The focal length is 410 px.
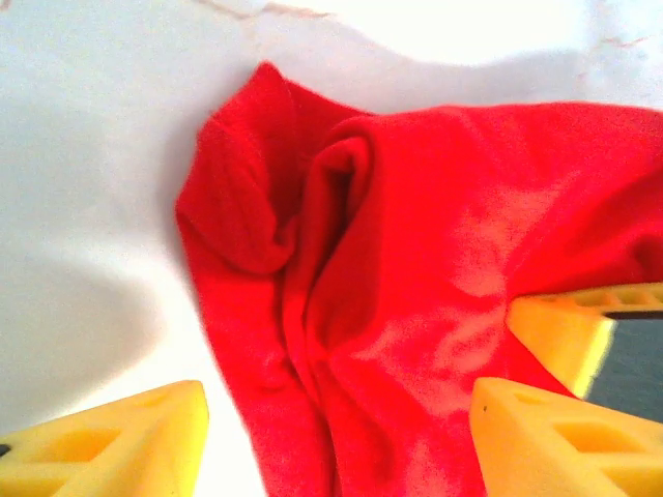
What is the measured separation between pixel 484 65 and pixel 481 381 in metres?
0.124

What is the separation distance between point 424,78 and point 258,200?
80mm

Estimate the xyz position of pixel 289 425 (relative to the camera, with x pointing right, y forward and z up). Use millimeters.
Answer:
(-13, 120, -52)

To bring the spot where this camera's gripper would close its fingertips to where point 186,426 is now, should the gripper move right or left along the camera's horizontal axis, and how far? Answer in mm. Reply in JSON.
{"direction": "left", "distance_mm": 31}

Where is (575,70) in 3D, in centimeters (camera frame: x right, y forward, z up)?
(11.9, 19.7, 8.7)

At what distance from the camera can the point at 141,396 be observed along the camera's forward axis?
82 millimetres

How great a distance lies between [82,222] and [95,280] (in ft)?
0.044

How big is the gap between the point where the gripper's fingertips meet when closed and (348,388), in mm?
19

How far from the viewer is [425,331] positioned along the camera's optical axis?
11.5 cm

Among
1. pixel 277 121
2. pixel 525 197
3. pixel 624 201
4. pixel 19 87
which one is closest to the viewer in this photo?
pixel 19 87

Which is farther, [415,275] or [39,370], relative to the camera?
[415,275]

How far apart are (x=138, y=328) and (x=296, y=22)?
0.089 m

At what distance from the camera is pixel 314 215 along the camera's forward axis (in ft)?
0.351

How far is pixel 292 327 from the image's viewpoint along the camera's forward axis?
0.111 meters

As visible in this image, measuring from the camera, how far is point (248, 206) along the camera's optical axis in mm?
98

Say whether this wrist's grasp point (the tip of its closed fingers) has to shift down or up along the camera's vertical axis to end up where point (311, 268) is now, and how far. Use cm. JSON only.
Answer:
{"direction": "up", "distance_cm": 2.9}

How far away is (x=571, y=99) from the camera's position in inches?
7.88

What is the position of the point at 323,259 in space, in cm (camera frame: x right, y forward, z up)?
(-0.2, 11.2, -0.3)

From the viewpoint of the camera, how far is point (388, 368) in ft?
0.365

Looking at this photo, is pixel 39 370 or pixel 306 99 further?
pixel 306 99

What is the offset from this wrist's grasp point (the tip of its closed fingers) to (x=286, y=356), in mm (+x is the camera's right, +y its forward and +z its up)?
(-14, 21, 4)

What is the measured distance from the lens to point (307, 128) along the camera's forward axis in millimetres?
112

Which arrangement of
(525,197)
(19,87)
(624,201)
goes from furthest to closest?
(624,201), (525,197), (19,87)

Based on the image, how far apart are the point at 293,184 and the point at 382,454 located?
8.2 cm

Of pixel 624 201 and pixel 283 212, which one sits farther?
pixel 624 201

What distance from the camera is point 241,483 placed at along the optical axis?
0.404ft

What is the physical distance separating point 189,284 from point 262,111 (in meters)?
0.048
